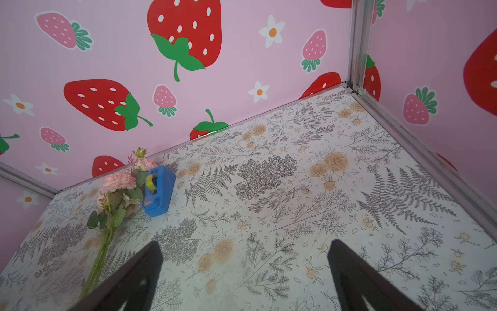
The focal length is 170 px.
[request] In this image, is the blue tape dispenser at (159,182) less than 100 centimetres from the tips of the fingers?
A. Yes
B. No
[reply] A
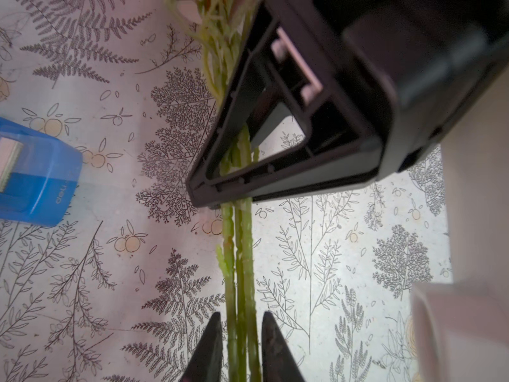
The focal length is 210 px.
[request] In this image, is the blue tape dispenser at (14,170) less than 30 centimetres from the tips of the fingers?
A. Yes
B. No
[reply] A
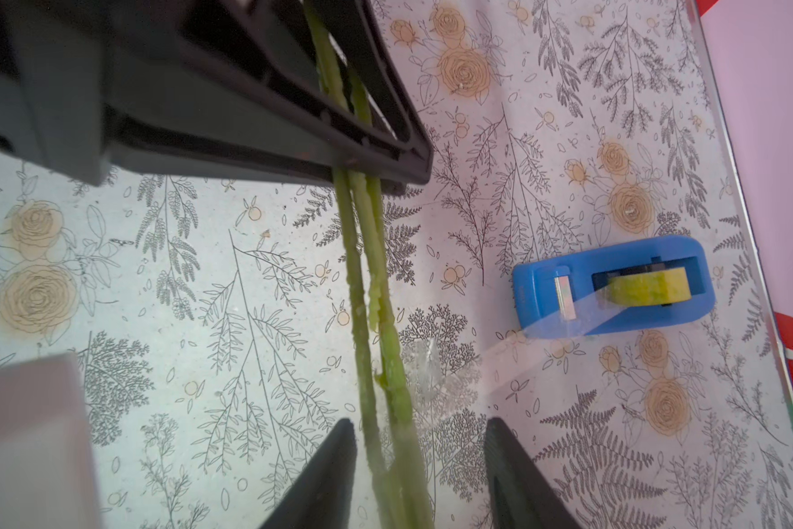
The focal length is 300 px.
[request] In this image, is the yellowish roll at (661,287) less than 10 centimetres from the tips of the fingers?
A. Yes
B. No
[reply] B
